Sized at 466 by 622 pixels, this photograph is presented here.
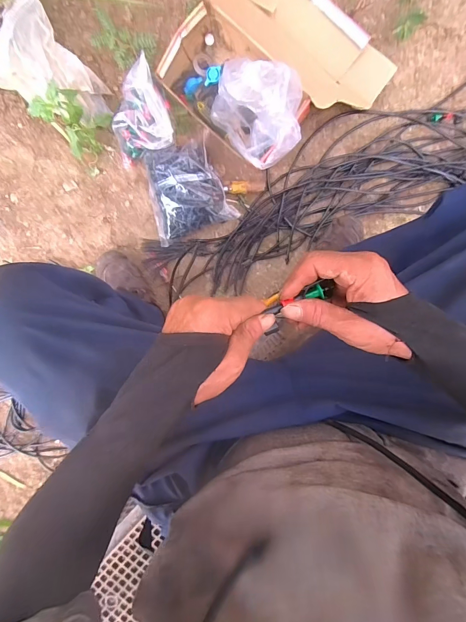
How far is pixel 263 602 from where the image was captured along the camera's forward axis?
219 mm

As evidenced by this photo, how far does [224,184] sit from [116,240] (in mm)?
293

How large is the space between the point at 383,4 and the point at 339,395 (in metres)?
0.88

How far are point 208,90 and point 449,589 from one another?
33.99 inches

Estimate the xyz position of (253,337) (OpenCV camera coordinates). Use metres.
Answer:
(0.017, 0.021, 0.264)

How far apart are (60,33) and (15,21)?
0.564 feet

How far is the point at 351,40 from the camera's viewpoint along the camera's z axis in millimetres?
684

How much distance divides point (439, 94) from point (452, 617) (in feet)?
3.07

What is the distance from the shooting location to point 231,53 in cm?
70.0

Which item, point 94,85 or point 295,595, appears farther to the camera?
point 94,85

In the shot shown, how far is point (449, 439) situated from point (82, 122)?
88.9 centimetres

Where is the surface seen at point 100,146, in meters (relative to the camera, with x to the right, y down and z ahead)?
(-0.316, -0.393, 0.768)

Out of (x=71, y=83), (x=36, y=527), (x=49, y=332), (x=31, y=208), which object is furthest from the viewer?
(x=31, y=208)

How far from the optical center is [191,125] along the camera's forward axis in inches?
29.20

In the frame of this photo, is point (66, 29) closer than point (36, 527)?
No

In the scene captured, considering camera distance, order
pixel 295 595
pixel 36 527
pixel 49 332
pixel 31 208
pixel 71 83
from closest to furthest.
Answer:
pixel 295 595, pixel 36 527, pixel 49 332, pixel 71 83, pixel 31 208

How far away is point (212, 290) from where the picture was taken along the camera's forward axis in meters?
0.79

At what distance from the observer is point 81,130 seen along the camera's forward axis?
0.73 m

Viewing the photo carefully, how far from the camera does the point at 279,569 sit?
0.23m

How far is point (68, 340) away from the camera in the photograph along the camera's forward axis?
0.31 m

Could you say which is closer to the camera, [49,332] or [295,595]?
[295,595]

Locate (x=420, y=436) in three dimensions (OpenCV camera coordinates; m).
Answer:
(0.209, 0.139, 0.358)

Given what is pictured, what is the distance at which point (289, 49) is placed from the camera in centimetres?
72.7
